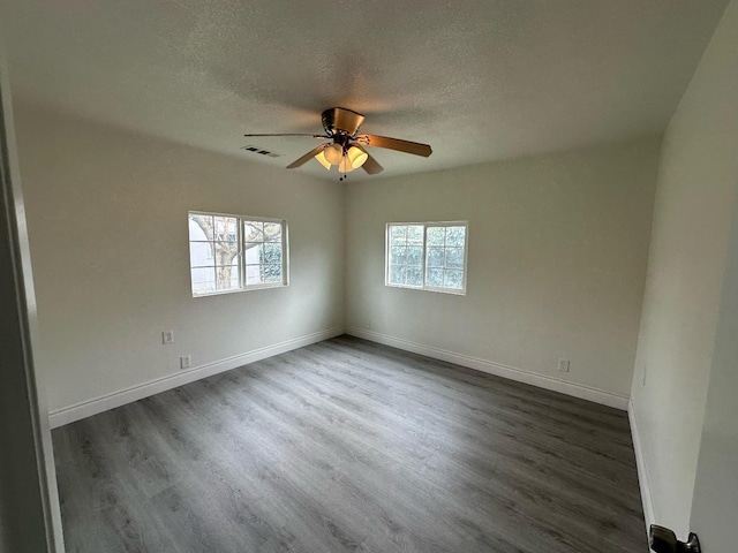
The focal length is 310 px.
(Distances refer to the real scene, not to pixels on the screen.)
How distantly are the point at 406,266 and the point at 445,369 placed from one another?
1469mm

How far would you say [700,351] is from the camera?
3.87 ft

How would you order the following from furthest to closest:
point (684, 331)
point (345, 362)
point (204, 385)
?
point (345, 362) > point (204, 385) > point (684, 331)

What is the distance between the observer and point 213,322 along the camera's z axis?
3475mm

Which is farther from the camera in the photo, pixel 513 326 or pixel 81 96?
pixel 513 326

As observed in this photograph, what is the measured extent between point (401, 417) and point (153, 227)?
2.88 metres

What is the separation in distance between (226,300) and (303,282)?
112 centimetres

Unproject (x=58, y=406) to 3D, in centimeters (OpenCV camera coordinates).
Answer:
(-249, 104, 251)

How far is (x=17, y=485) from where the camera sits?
15.3 inches

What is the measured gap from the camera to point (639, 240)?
272cm

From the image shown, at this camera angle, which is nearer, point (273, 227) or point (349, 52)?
point (349, 52)

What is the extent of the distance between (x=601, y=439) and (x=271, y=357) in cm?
347

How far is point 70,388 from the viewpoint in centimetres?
258

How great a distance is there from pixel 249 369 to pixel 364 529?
2.46 m

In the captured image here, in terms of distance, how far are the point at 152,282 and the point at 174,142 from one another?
1.36 meters

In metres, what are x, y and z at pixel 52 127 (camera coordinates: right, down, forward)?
(-2.41, -1.14, 2.39)

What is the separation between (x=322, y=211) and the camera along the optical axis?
455cm

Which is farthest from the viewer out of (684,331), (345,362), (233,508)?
(345,362)

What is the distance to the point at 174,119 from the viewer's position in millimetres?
2436

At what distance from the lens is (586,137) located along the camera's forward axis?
2678 millimetres

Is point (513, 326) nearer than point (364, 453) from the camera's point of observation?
No

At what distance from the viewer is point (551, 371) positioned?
326cm

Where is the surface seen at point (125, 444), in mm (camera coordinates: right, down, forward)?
(-1800, 1238, 2312)
